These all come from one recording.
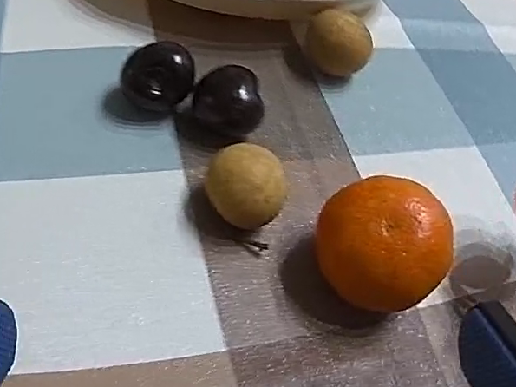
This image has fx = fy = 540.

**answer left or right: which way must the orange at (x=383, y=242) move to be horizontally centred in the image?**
left

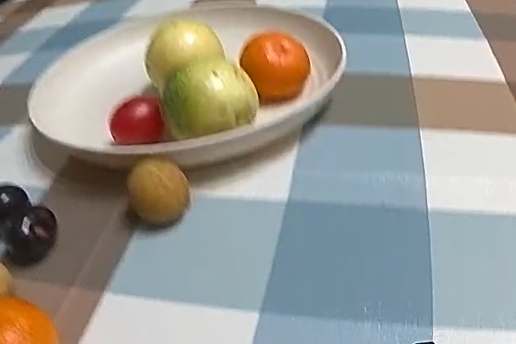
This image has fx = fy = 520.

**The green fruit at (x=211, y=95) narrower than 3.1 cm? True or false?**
False

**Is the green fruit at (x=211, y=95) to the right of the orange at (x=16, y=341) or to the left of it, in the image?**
right

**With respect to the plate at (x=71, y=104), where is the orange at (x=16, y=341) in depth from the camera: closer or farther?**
closer

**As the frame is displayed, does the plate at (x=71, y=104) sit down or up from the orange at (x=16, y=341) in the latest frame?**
up

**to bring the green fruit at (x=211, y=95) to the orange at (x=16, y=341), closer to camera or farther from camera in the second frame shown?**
closer

